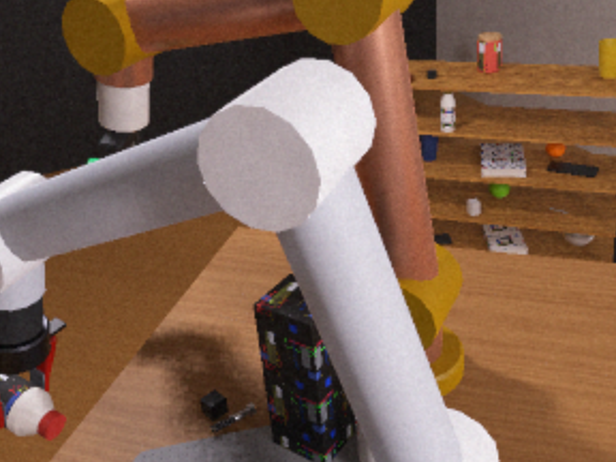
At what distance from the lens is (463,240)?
2.649 meters

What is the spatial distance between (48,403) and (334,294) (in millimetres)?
471

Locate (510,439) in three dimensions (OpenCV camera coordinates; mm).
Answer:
(234, 240, 827)

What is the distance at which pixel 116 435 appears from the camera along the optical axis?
88.7 cm

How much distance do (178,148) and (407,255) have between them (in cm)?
39.1

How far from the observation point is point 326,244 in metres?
0.468

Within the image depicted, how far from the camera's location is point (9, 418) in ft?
2.582

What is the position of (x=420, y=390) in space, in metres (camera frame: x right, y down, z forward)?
(0.082, 0.116, 0.521)

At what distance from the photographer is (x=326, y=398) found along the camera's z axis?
775 mm

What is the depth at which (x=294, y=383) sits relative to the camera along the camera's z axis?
77.4 cm

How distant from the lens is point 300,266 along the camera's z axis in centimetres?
48.5

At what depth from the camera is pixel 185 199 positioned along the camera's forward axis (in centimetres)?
50.6
